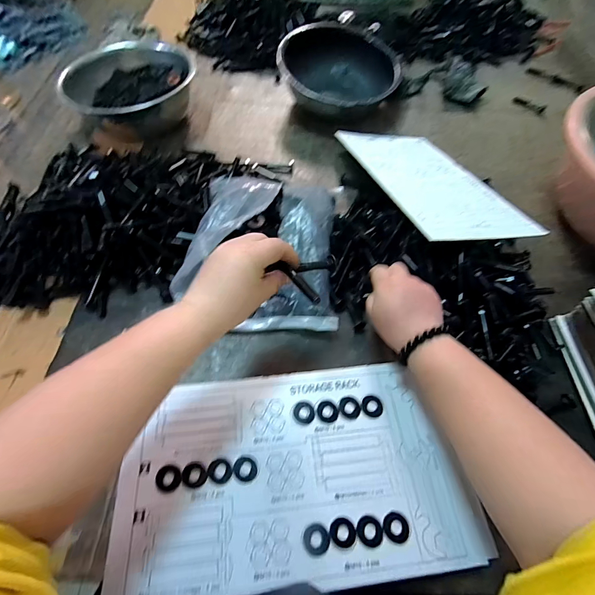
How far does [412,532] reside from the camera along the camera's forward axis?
298 millimetres

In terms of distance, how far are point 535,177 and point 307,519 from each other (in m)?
0.68

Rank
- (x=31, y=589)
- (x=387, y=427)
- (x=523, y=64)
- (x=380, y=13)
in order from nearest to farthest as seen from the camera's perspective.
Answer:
(x=31, y=589), (x=387, y=427), (x=523, y=64), (x=380, y=13)

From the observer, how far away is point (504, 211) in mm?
472

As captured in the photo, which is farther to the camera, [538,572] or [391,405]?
[391,405]

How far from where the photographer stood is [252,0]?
78.3 centimetres

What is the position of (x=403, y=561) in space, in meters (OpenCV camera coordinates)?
(0.094, 0.235, 0.288)

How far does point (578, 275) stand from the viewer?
486 millimetres

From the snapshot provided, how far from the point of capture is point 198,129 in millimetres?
657

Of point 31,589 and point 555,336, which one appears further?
point 555,336

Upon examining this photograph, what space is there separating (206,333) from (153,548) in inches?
8.14

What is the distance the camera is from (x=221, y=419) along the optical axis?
34.4cm

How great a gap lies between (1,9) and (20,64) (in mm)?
256

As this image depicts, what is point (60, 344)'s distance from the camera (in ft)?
1.41

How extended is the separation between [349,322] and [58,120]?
2.391 feet

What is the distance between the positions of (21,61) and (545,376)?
124.3cm

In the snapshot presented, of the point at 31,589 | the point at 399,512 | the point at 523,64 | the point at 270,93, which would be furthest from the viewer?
the point at 523,64

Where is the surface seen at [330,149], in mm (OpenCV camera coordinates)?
(65, -293, 637)

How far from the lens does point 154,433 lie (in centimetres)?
33.7

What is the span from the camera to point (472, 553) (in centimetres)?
29.3

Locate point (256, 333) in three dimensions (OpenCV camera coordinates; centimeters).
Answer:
(-5.6, 4.9, 44.3)

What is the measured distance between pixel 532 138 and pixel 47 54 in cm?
114.1

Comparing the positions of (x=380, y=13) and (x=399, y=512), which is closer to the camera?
(x=399, y=512)
